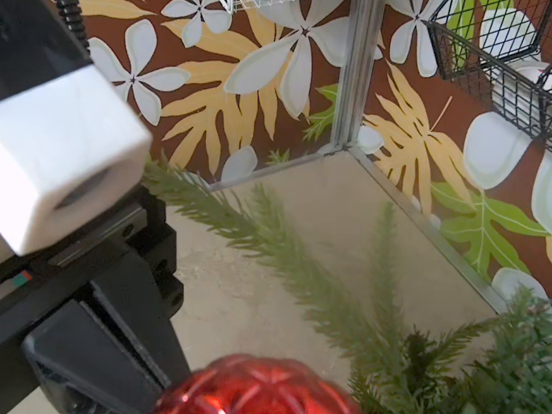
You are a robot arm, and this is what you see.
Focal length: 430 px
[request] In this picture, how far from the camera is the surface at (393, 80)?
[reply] About 27.6 inches
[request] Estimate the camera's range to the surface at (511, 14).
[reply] About 19.5 inches
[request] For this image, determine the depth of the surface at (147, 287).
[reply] About 5.8 inches
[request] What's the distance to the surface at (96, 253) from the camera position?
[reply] About 5.8 inches
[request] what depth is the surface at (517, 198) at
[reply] About 21.7 inches
